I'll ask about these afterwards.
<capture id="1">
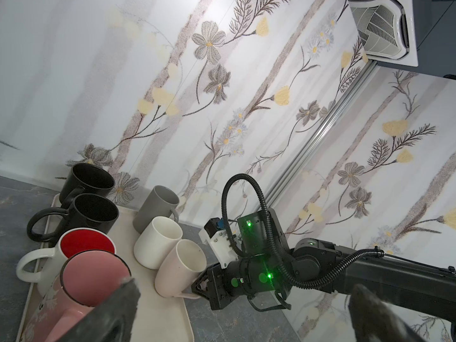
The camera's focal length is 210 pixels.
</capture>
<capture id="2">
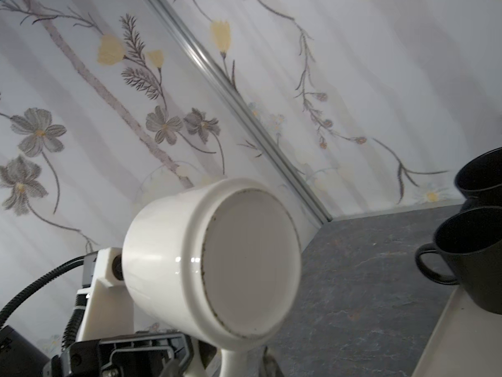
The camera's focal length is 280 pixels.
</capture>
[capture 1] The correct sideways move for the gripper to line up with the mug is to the left.
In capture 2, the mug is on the right.
